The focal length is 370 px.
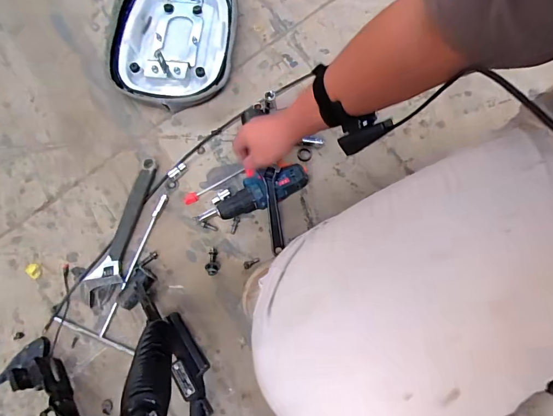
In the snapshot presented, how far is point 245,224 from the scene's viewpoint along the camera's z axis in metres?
0.71

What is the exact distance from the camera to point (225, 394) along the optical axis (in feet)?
2.04

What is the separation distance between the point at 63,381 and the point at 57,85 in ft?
2.08

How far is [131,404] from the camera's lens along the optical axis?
0.35 metres

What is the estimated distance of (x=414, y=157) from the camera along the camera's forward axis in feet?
2.45

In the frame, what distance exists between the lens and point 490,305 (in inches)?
7.80

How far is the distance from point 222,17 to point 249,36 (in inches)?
2.74

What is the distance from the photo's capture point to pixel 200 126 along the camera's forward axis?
781mm

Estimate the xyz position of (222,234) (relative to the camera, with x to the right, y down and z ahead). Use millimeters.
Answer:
(-105, 51, 711)

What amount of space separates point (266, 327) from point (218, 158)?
58.3 centimetres

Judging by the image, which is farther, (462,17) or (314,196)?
(314,196)

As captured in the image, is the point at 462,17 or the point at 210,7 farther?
the point at 210,7

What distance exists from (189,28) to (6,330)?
2.319 ft

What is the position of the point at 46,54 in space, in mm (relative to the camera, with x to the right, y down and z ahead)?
(-525, -350, 843)

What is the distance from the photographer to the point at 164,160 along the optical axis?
756mm

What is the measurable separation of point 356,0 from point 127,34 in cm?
52.7

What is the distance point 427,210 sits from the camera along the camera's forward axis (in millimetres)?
229

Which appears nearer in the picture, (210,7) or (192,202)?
(192,202)

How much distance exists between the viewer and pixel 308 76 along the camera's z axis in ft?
2.62

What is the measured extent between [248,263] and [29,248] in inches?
16.42

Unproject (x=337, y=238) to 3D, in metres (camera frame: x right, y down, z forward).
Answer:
(0.040, 0.020, 0.243)

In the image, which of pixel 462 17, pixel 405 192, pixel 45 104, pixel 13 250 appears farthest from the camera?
pixel 45 104

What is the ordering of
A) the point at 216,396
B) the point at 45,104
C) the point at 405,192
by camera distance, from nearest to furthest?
the point at 405,192 → the point at 216,396 → the point at 45,104
